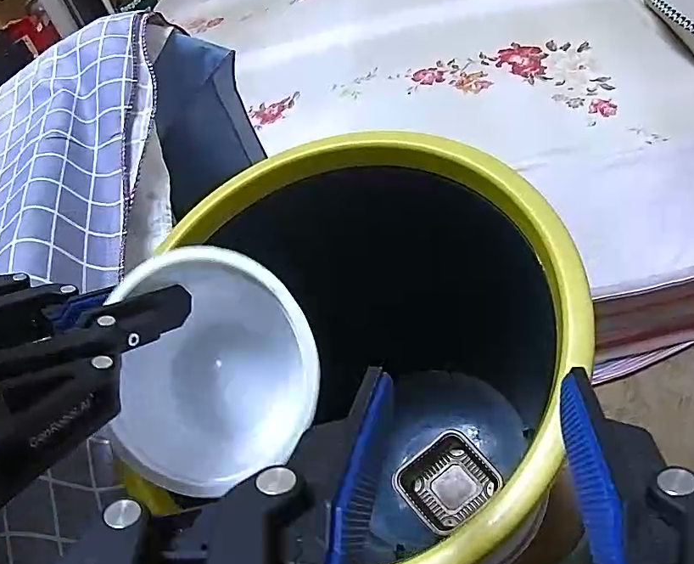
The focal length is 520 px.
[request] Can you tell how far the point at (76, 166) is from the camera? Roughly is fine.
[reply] Close to 0.33 m.
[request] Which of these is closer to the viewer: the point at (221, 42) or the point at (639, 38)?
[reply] I'd say the point at (639, 38).
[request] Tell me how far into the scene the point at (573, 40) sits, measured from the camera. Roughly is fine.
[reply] Close to 0.99 m.
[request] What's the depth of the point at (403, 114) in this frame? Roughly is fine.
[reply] It's about 1.00 m away.
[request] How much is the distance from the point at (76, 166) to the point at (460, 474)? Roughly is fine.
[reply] My estimate is 0.36 m.
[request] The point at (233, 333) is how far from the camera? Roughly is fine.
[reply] About 0.21 m.
